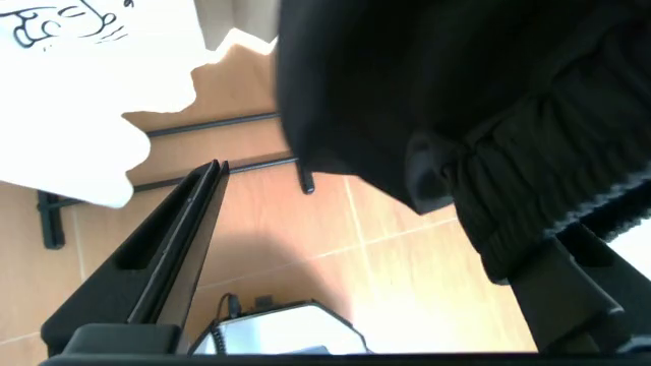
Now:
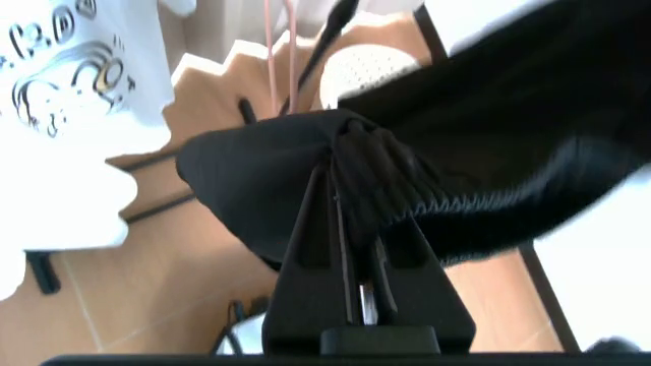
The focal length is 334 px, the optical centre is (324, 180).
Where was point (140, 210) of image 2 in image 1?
[157, 180]
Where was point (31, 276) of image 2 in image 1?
[37, 223]
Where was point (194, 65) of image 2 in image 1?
[241, 42]
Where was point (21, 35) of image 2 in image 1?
out of view
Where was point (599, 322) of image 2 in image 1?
out of view
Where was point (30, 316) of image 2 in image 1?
[28, 267]
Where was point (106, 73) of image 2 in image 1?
out of view
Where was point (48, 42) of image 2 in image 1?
out of view
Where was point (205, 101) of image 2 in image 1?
[245, 78]
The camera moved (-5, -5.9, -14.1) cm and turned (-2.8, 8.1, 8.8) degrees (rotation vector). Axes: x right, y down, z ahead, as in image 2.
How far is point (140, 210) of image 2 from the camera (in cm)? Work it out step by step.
In image 1: (157, 180)
Lens distortion: small
With the camera's turn undone = (157, 180) rotated by (2.8, -8.1, -8.8) degrees = (94, 195)
Parallax in x = 94 - 140 = -46 px
Pixels from centre = 94 - 324 = -230 px
Depth = (focal length × move right - pixels from centre × move ahead) / parallax = (334 × (-5) - (-230) × (-14.1)) / (-46) = (-1670 - 3243) / (-46) = -4913 / (-46) = 106.8 cm
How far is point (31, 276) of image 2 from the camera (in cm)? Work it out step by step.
In image 1: (37, 223)
Lens distortion: too large to triangulate
Depth ≈ 96.4 cm
